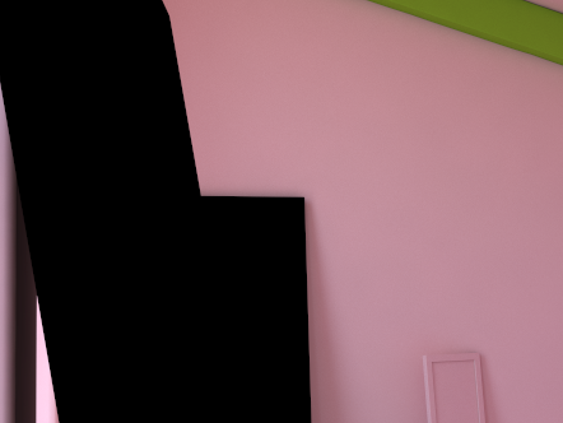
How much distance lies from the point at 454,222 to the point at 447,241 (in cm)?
12

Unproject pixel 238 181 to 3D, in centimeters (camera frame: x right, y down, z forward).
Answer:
(-25, -17, 662)

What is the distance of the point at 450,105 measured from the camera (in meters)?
6.86

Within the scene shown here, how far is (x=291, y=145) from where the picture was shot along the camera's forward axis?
668 centimetres

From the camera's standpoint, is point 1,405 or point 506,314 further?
point 506,314

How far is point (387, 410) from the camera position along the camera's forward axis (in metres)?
6.69

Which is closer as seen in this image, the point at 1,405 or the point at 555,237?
the point at 1,405

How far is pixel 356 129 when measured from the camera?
675cm

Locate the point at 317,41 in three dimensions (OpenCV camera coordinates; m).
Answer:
(0.22, -1.01, 6.74)

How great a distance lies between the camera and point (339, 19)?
6771 millimetres

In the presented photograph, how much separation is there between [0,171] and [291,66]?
5.67 m

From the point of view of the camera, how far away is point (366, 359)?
6689 mm

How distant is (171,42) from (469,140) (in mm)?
5111

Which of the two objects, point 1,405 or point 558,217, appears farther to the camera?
point 558,217

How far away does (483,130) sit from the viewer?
689 cm

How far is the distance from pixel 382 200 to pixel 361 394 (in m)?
1.16

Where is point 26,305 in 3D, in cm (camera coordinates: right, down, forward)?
(-29, 11, 132)

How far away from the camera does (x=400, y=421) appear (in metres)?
6.70

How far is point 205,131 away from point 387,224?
1212mm

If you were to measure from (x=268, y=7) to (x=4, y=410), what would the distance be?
19.0ft

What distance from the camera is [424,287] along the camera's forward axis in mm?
6773
